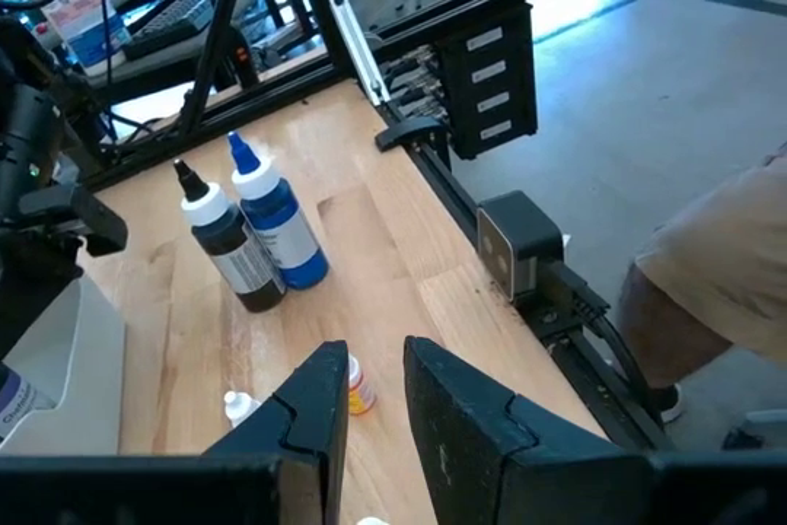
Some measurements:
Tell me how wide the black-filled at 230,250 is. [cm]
3.2 centimetres

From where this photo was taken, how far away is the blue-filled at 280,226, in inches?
12.2 inches

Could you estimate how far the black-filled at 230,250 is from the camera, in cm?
30.1 centimetres

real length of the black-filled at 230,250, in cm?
11.7 centimetres

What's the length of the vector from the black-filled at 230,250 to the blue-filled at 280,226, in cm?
3.5 centimetres

